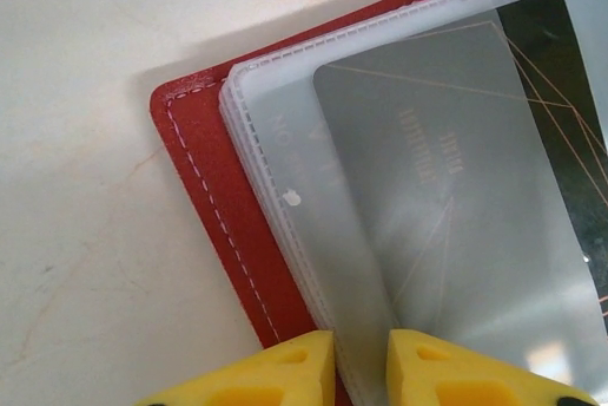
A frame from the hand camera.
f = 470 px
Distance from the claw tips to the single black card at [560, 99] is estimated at 6.9 centimetres.
